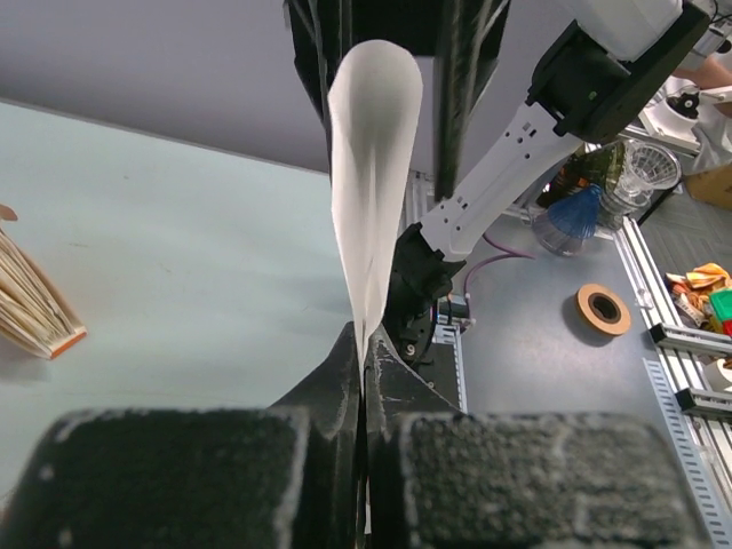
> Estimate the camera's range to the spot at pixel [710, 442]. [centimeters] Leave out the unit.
67.7
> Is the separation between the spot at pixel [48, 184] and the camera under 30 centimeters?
no
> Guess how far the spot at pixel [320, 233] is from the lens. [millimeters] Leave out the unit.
718
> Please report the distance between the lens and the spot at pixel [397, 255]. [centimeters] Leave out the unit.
58.4
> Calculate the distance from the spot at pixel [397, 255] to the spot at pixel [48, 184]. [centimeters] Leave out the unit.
50.9
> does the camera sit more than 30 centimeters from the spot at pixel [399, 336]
yes
